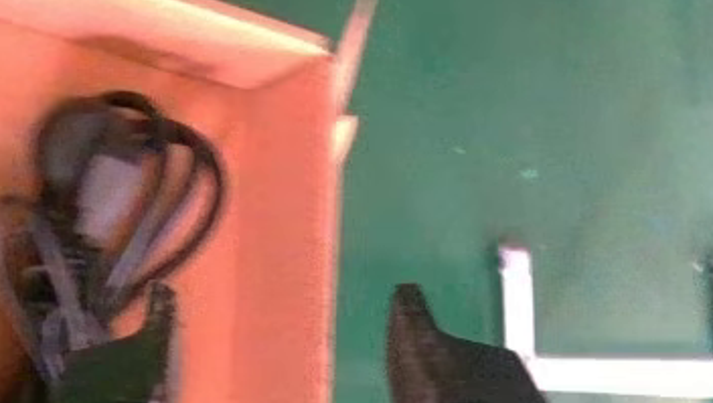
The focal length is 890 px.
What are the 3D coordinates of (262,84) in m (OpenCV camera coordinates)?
(-0.038, -0.046, 0.354)

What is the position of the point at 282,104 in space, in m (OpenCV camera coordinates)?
(-0.030, -0.037, 0.348)

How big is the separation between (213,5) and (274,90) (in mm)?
64

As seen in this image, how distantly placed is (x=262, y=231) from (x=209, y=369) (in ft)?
0.189

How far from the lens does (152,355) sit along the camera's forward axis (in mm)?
126

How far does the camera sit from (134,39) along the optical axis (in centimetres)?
31.1

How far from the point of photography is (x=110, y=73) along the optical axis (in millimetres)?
323

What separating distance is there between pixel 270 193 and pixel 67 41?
94 millimetres

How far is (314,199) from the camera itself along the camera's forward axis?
33.3cm

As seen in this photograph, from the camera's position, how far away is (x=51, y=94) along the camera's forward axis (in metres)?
0.305

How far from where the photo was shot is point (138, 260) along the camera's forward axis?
0.997 feet

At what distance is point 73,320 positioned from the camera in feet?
0.900

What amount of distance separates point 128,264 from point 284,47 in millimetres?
95

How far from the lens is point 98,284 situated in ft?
0.941

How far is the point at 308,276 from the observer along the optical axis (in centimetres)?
33.0

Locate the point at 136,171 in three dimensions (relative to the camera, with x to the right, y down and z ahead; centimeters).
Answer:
(-7.7, -1.1, 30.3)
